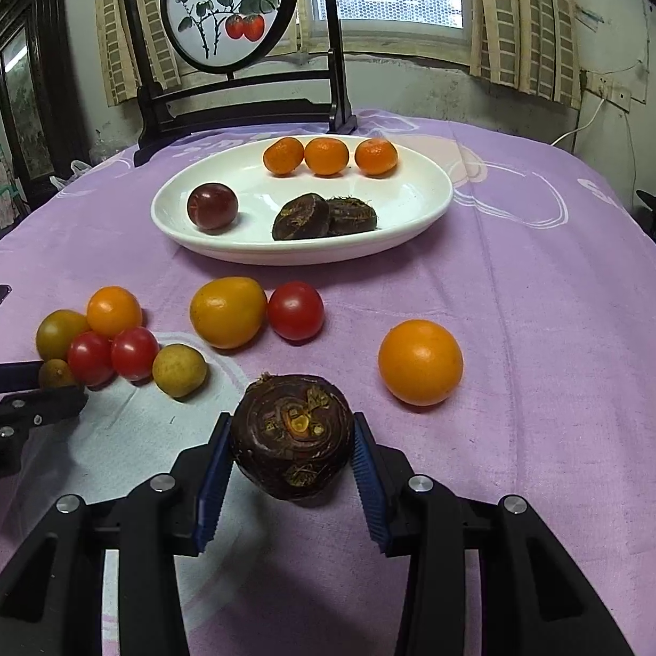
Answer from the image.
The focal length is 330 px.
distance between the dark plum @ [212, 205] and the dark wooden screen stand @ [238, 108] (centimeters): 34.0
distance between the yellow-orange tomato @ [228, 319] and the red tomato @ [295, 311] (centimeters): 3.3
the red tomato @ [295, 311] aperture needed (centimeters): 2.9
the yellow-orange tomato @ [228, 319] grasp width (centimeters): 4.0
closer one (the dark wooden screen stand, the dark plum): dark plum
